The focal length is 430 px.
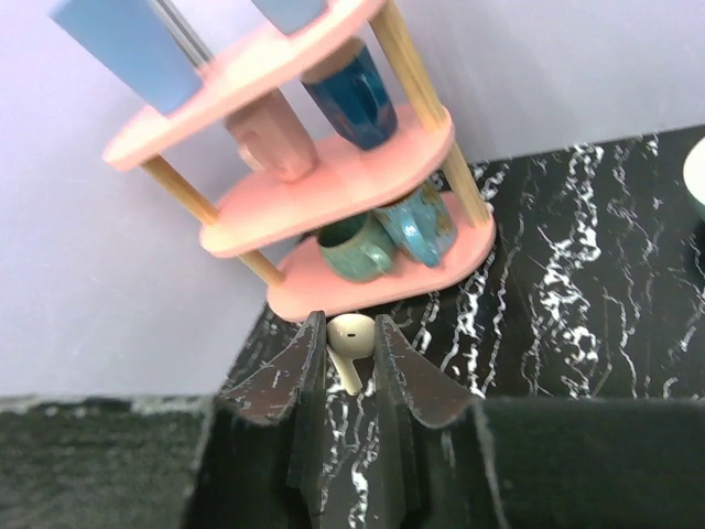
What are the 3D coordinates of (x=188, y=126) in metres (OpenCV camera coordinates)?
(-0.171, -0.146, 0.438)

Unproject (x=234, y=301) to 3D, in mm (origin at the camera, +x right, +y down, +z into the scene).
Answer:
(-226, 59, 794)

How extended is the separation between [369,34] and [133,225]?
1.445ft

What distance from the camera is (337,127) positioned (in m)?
0.517

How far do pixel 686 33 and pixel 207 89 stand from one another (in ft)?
1.762

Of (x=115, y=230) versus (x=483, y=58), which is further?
(x=115, y=230)

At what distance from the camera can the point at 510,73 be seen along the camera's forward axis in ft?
1.916

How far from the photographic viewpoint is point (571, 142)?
2.099ft

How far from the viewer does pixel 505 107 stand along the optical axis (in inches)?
24.74

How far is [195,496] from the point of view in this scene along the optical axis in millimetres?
34

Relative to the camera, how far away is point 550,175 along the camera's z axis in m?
0.629

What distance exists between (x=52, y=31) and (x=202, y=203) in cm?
29.2

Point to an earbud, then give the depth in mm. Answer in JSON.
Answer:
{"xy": [350, 334], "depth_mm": 144}

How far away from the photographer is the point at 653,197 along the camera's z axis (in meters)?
0.519

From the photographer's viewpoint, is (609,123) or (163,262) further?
(163,262)

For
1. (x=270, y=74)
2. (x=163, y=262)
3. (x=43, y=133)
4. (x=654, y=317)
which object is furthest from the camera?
(x=163, y=262)

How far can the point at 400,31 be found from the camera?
42.0cm

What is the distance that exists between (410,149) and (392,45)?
4.46 inches
